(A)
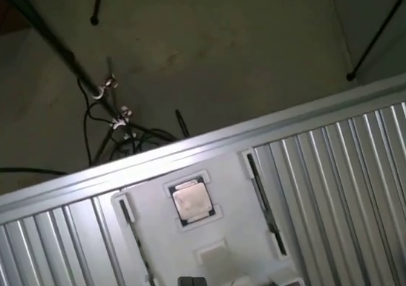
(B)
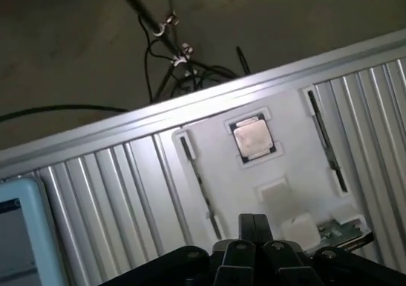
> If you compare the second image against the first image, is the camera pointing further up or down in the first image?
Up.
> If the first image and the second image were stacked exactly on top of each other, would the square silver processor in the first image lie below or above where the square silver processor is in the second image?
Below.
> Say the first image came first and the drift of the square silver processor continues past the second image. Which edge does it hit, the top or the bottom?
The top.
